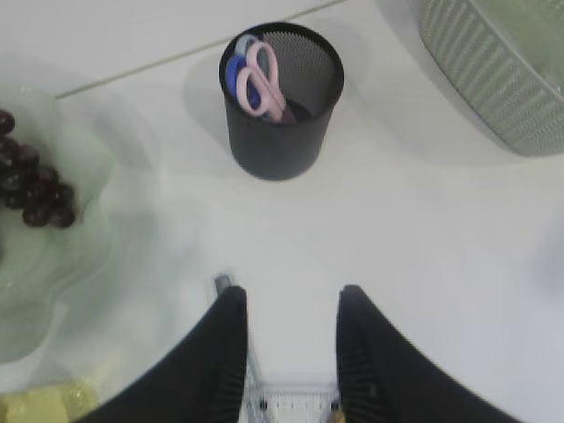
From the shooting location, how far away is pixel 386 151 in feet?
1.31

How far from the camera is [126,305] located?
1.142 feet

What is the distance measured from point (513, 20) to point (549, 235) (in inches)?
8.52

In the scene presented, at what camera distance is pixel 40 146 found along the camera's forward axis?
1.143 feet

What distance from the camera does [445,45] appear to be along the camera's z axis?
15.38 inches

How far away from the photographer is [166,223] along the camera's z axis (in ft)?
1.21

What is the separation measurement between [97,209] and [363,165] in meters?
0.22

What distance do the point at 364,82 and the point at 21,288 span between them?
33.1 cm

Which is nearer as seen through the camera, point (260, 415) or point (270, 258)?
point (260, 415)

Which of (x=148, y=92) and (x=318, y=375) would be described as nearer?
(x=318, y=375)

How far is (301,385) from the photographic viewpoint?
13.33 inches

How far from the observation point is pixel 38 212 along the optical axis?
1.122ft

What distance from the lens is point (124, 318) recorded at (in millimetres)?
345

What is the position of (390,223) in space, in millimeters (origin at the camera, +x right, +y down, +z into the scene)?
(91, 10, 379)

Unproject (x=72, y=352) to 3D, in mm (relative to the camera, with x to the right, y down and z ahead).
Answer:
(-153, 103, 337)

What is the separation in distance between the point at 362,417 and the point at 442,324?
0.955 ft
